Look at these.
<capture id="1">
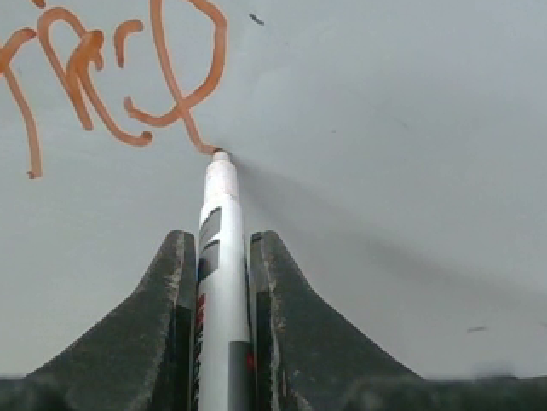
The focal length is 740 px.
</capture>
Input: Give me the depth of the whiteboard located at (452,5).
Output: 167 mm
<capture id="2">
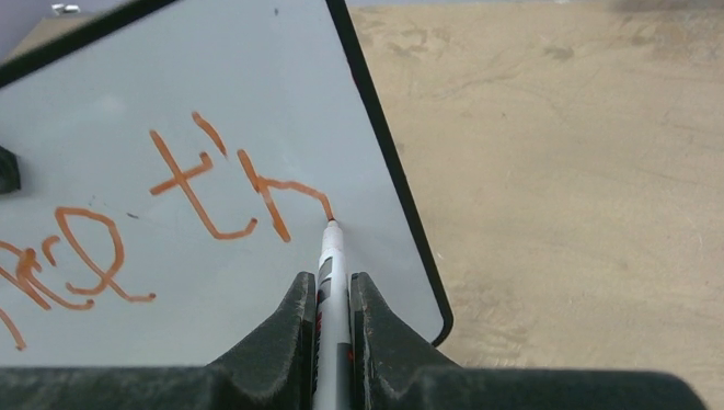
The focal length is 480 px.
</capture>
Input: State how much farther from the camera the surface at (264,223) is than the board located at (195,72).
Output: 32 mm
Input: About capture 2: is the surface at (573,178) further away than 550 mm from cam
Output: No
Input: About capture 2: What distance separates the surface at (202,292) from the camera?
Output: 194 mm
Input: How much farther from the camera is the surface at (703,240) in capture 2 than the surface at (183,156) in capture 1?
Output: 84 mm
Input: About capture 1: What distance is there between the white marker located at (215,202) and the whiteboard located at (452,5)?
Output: 69 mm
